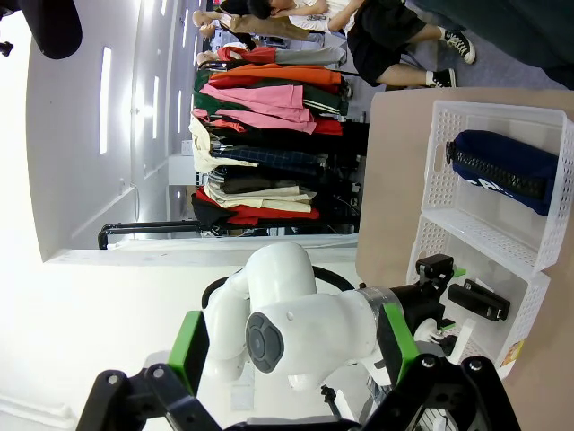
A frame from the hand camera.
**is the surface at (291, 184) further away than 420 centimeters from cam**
no

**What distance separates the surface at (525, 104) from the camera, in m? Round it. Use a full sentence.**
Measured from the camera, the surface at (525, 104) is 0.39 meters away.

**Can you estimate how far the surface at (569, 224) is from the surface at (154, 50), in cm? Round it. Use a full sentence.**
The direct distance between the surface at (154, 50) and the surface at (569, 224) works out to 503 centimeters.

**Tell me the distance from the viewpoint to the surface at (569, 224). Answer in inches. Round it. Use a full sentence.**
From the viewpoint of this photo, the surface at (569, 224) is 13 inches away.

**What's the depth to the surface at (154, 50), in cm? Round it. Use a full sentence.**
Measured from the camera, the surface at (154, 50) is 403 centimeters away.

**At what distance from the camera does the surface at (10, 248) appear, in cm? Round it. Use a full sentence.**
Along the camera's viewing axis, the surface at (10, 248) is 171 centimeters out.

